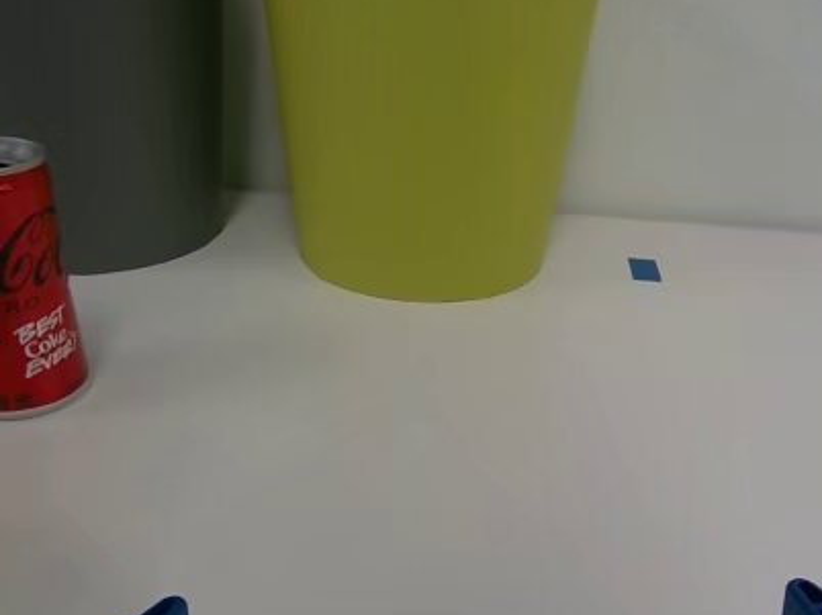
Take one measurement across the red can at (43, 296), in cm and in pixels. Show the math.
True size ≈ 10.2 cm
Opposite edges: (43, 156), (43, 407)
Apparent size = 407 - 156 = 251 px
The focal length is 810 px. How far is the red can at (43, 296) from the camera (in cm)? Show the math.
Depth = focal length * true size / apparent size = 810 * 10.2 / 251 = 32.9 cm
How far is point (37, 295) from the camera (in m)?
0.313
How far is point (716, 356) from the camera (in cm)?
43.0
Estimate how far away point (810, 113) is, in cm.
56.7
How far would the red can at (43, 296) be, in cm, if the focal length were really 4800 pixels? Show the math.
Depth = focal length * true size / apparent size = 4800 * 10.2 / 251 = 195.1 cm
